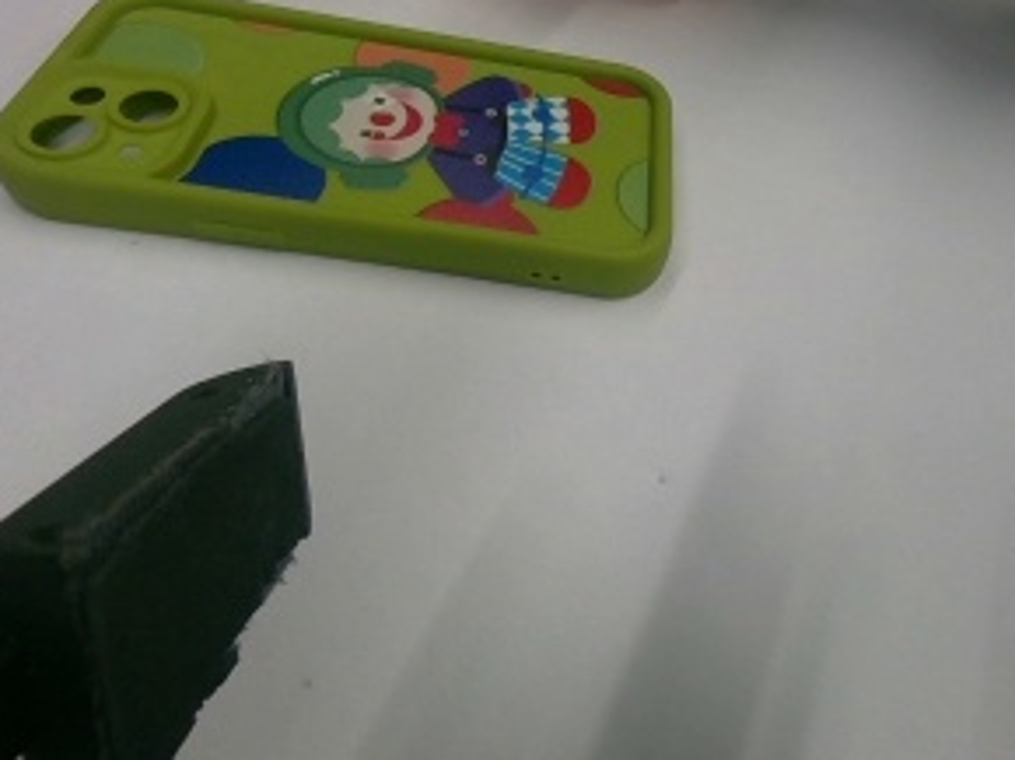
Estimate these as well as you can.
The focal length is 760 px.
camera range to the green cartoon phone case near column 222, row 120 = 17.7 centimeters.
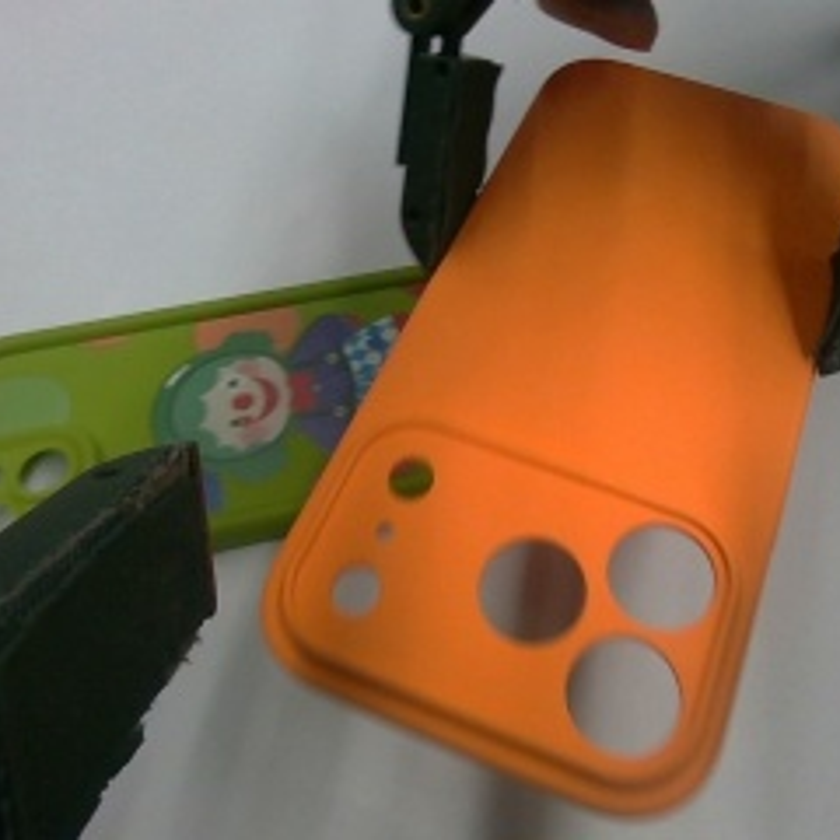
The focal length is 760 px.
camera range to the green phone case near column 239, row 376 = 21.2 centimeters.
